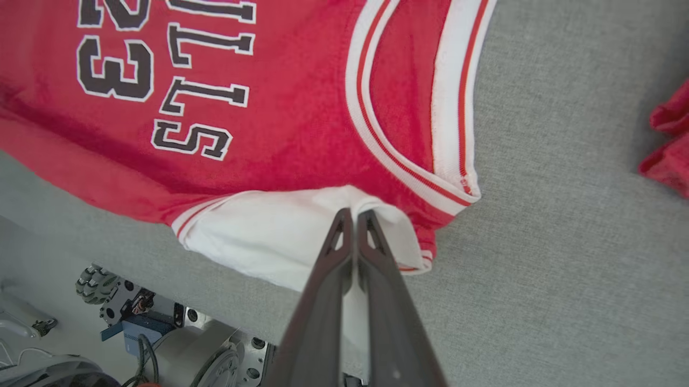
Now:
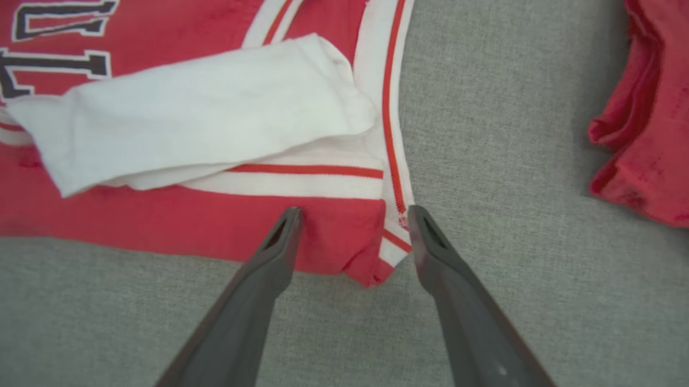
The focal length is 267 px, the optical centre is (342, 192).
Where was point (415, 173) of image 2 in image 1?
[479, 142]
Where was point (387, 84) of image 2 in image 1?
[466, 63]
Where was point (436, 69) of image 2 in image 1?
[514, 47]
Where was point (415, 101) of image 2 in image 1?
[489, 79]
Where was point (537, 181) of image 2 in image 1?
[590, 156]
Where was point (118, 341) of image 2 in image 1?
hidden
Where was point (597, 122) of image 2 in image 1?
[662, 109]
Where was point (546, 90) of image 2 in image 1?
[621, 70]
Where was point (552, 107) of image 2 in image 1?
[623, 88]
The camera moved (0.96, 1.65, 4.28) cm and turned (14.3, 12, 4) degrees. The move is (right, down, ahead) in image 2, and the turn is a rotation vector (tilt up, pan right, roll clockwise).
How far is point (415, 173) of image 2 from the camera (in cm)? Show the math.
Same point in image 1: (479, 142)
Lens distortion: small
Without the rotation = (479, 142) rotated by (-14.3, -12, -4) degrees = (411, 204)
Disparity in y = 204 − 173 = 31 px
Pixels from centre = 204 − 192 = 12 px
Depth = (focal length × move down − pixels from centre × move ahead) / disparity = (267 × 1.65 − 12 × 4.28) / 31 = (440.55 − 51.36) / 31 = 389.19 / 31 = 12.6 cm
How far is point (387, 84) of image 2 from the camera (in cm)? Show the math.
Same point in image 1: (466, 63)
Lens distortion: small
Without the rotation = (466, 63) rotated by (-14.3, -12, -4) degrees = (390, 138)
Disparity in y = 138 − 84 = 54 px
Pixels from centre = 138 − 192 = -54 px
Depth = (focal length × move down − pixels from centre × move ahead) / disparity = (267 × 1.65 − (-54) × 4.28) / 54 = (440.55 − (-231.12)) / 54 = 671.67 / 54 = 12.4 cm
